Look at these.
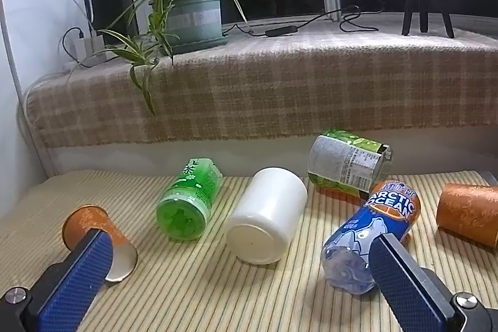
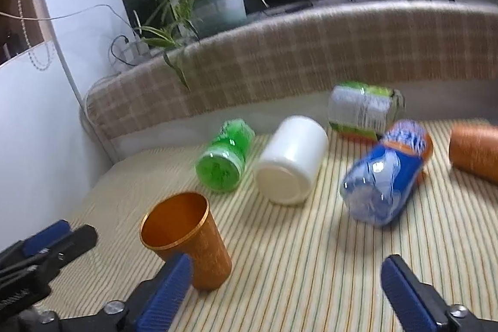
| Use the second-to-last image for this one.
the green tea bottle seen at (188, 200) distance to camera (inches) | 14 |
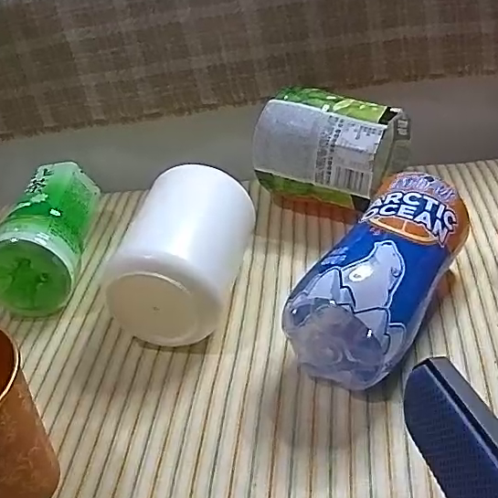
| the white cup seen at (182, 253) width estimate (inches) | 3 |
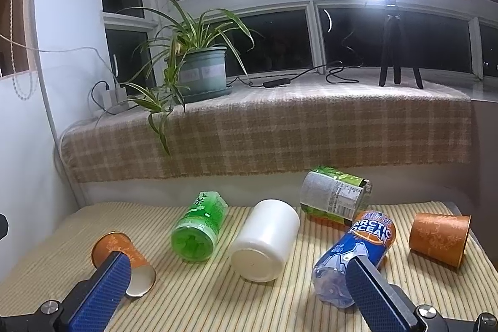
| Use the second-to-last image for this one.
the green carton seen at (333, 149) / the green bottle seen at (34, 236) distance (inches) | 8 |
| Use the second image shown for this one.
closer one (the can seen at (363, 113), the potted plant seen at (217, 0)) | can |
